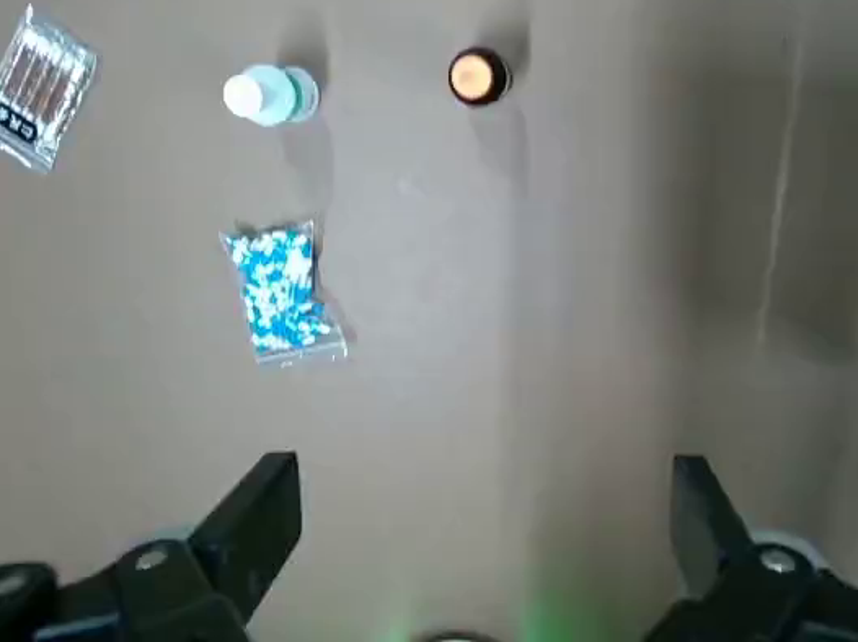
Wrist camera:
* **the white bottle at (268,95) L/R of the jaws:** left
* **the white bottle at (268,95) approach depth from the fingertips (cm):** 33
